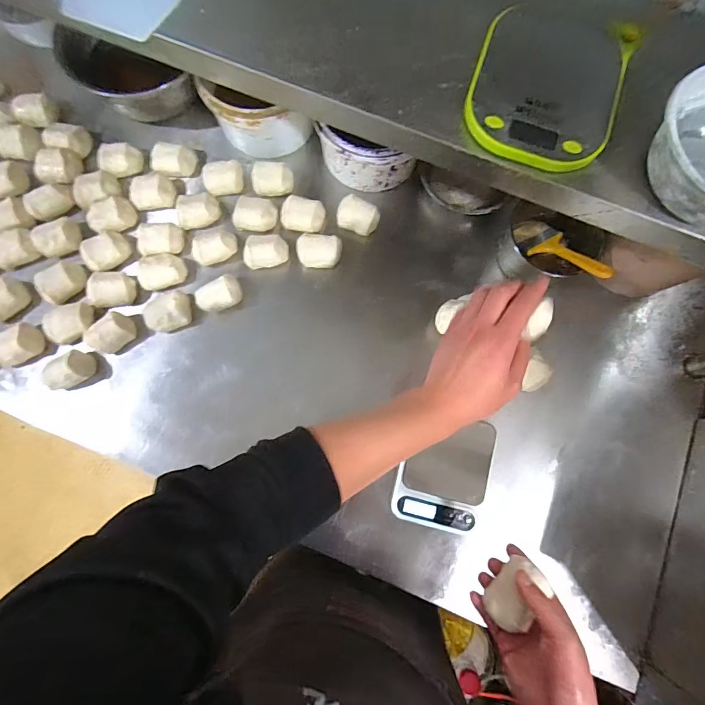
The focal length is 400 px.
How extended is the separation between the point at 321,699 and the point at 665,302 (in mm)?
789

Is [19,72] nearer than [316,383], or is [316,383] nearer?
[316,383]

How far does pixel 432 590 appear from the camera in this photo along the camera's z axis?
0.607m

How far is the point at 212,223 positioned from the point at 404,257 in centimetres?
35.9

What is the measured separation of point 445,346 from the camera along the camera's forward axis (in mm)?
424

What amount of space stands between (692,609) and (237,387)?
0.742 m

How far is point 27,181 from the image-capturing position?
75.6 centimetres

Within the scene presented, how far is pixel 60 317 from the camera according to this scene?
0.676m

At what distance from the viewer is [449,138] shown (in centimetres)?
43.9

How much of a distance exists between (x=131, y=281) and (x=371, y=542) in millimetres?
590

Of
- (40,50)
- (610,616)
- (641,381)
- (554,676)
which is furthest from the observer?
(40,50)

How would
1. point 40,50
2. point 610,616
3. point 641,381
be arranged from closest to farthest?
point 610,616, point 641,381, point 40,50

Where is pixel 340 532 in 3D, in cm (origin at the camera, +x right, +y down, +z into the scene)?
(-1.9, 27.7, 61.7)

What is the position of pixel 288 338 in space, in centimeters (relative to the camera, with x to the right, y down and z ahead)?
(-11.2, -2.5, 69.6)

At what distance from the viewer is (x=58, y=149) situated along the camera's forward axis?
28.68 inches

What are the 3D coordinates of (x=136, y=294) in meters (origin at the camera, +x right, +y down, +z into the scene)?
(-0.375, -0.100, 0.693)

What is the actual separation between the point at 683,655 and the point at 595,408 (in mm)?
347

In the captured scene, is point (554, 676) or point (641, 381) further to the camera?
point (641, 381)

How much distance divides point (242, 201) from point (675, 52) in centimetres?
63.5

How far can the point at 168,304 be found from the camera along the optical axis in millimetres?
663

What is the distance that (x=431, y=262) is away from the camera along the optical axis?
0.719m

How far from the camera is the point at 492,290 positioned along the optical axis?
41.2 cm
